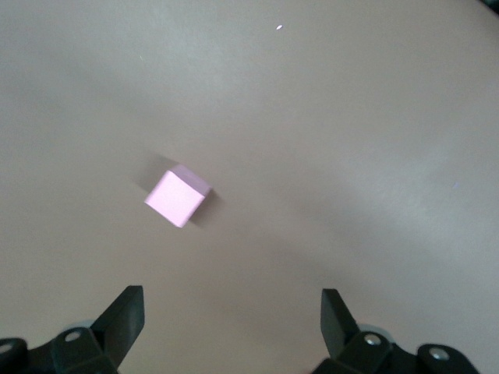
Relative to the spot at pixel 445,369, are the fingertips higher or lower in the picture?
higher

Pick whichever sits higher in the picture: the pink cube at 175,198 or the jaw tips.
the pink cube at 175,198

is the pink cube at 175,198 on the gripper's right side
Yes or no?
no

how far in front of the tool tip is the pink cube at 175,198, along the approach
268mm

